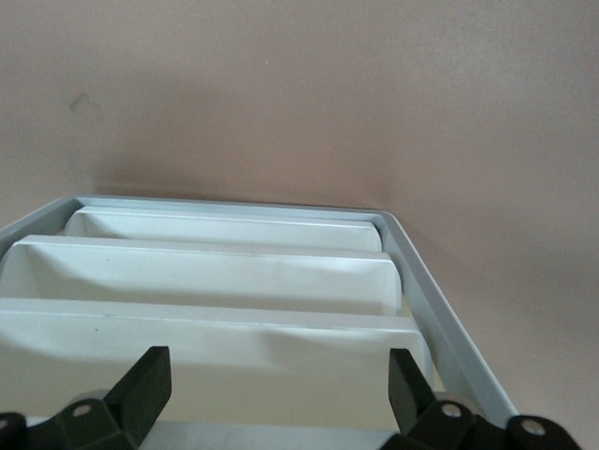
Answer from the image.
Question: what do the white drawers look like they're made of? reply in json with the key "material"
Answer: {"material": "plastic"}

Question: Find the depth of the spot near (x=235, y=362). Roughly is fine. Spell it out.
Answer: Twenty centimetres.

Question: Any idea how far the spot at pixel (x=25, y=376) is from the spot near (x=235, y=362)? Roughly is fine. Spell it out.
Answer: Twelve centimetres.

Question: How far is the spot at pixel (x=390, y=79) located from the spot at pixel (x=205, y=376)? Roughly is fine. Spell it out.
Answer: Twenty-four centimetres.

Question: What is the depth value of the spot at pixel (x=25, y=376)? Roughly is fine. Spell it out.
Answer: Twenty centimetres.

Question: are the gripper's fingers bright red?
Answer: no, the gripper's fingers are black.

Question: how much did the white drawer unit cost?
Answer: i can't tell what it cost from a photo.

